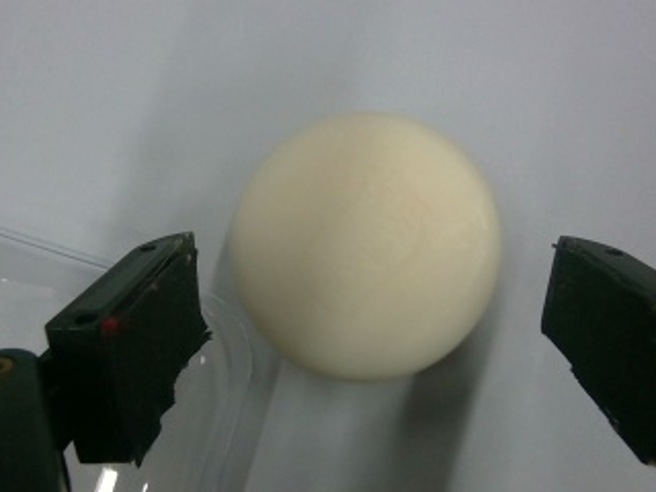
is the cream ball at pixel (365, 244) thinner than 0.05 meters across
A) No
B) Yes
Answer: A) No
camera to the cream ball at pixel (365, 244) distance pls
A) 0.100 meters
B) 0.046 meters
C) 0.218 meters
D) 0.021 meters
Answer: A) 0.100 meters
